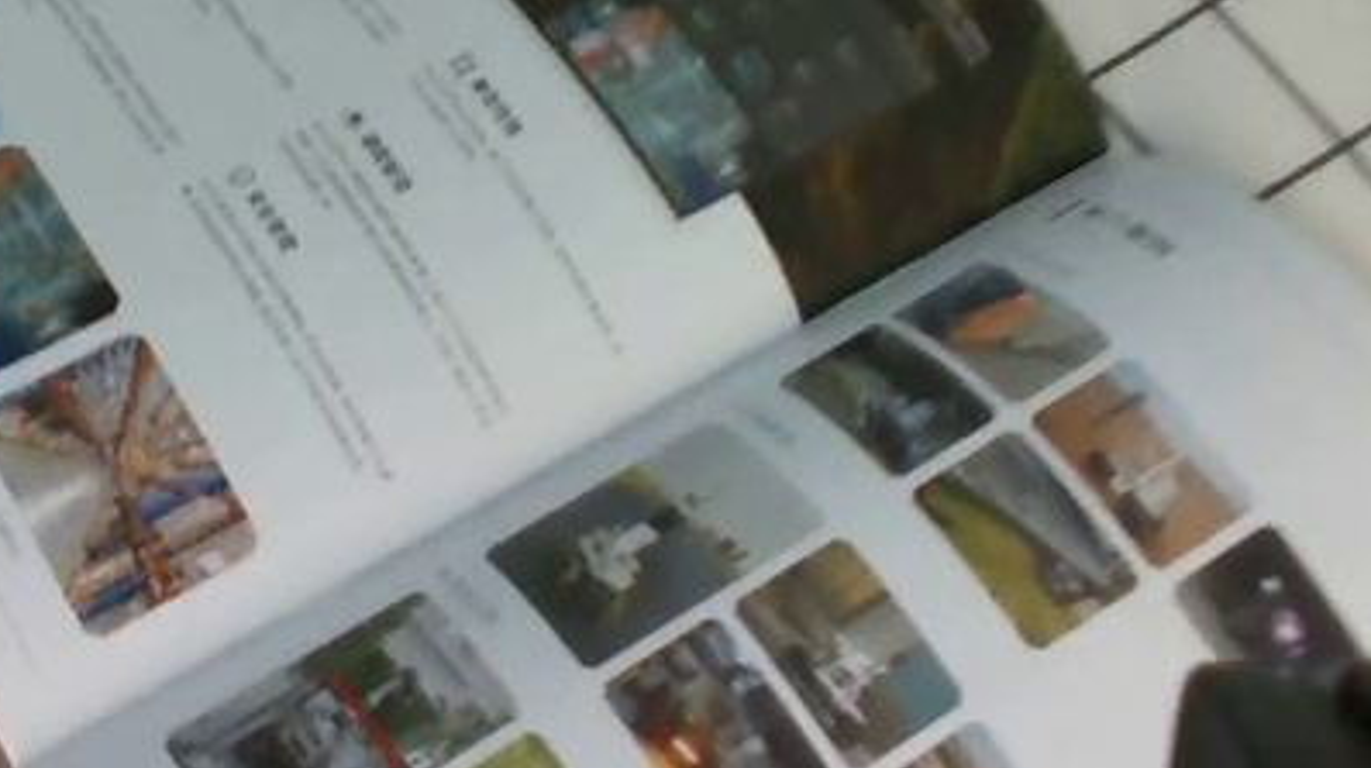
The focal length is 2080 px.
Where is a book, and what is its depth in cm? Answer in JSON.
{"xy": [563, 442], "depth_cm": 46.7}
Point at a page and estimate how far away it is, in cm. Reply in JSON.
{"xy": [249, 184], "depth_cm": 48.8}
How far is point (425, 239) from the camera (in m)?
0.48
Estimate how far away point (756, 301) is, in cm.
48.5
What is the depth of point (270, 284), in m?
0.47
